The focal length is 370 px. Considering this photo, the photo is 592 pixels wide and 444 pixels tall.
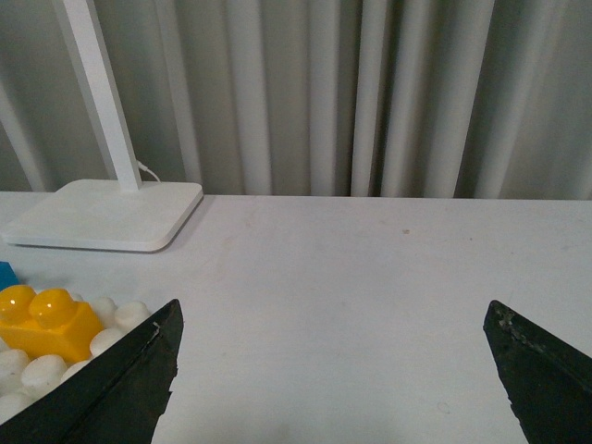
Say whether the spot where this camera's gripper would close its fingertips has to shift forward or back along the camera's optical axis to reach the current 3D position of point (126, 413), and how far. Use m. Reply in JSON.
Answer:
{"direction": "back", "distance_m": 0.028}

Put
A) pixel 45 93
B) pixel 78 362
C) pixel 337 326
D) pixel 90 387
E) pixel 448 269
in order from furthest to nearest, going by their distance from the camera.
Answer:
1. pixel 45 93
2. pixel 448 269
3. pixel 337 326
4. pixel 78 362
5. pixel 90 387

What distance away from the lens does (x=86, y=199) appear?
0.502 metres

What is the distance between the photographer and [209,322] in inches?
12.83

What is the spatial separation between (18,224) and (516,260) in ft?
1.915

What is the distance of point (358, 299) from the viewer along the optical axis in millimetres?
346

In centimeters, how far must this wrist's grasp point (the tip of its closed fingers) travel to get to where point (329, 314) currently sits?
23.9

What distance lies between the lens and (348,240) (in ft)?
1.424

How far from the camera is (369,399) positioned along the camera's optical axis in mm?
256

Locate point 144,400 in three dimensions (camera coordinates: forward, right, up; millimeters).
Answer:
(79, -33, -38)

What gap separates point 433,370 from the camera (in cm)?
27.5

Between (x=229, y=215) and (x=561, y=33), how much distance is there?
47.1cm

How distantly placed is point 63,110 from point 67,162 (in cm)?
8.7

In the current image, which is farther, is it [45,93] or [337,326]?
[45,93]

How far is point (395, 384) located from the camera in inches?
10.47

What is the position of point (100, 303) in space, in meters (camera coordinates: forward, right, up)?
(0.302, -0.162, -0.064)

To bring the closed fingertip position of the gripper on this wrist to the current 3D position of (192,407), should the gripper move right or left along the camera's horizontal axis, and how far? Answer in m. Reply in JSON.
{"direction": "left", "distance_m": 0.080}

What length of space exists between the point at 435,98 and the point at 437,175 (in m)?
0.104

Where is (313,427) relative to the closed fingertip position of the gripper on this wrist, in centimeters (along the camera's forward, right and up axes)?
(14.0, 0.3, -10.9)

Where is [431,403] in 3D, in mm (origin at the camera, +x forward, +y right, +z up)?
(251, 93, -122)

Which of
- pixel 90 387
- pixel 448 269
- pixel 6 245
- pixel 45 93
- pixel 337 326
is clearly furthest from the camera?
pixel 45 93

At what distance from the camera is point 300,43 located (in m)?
0.481

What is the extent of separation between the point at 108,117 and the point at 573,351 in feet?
1.700

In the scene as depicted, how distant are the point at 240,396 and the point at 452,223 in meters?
0.338

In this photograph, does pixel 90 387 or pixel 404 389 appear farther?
pixel 404 389

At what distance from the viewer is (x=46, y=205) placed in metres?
0.489

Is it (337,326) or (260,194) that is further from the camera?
(260,194)
